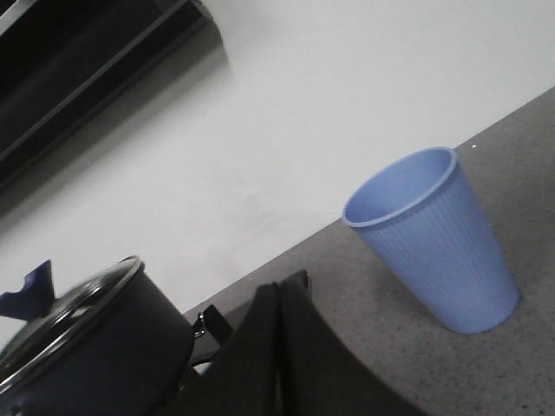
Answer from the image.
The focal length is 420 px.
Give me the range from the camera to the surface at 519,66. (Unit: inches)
That's 19.9 inches.
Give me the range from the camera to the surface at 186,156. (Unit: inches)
That's 22.6 inches.
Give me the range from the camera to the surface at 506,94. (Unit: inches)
That's 20.3 inches.
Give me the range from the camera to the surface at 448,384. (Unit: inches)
That's 10.1 inches.
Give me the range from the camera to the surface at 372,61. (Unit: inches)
That's 20.2 inches.
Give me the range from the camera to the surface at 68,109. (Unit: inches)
That's 19.8 inches.
